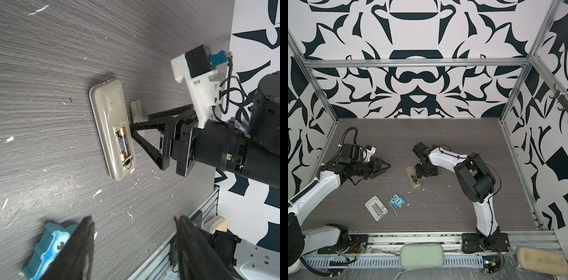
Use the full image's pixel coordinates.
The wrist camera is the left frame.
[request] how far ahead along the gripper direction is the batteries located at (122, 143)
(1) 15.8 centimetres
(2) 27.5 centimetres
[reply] 1
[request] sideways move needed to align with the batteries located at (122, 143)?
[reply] 1.3 centimetres to the left.
